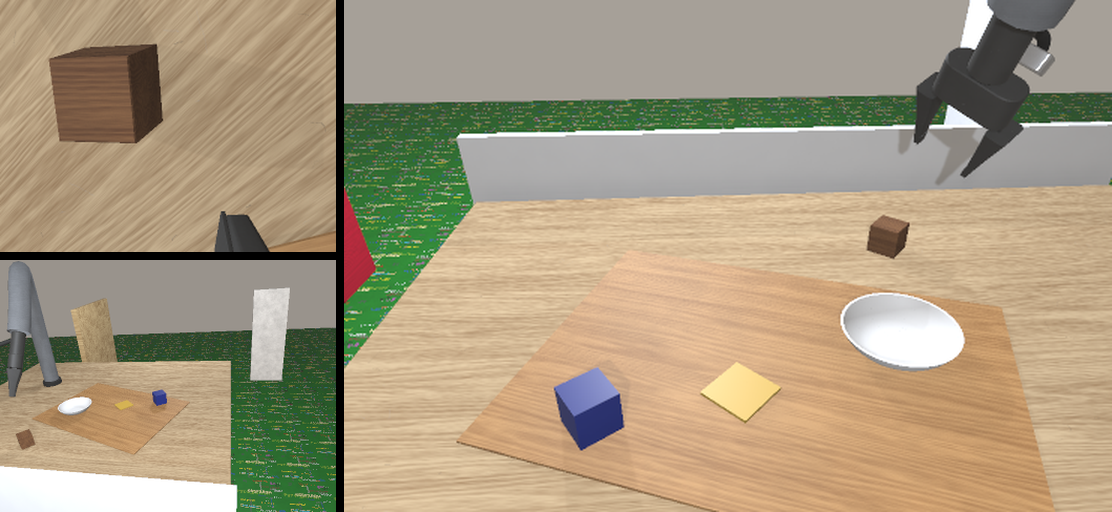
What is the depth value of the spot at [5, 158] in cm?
33.1

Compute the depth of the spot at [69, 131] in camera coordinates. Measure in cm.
26.0

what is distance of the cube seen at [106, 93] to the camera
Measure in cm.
24.8

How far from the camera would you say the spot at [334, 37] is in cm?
25.2

